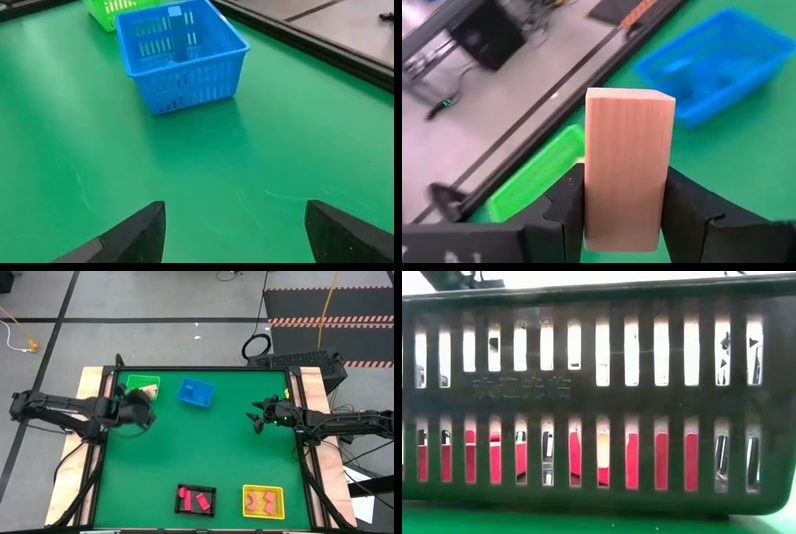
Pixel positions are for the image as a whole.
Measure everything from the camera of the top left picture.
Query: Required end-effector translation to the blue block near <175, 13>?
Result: Left 4.3 cm / up 9.6 cm / forward 25.2 cm.
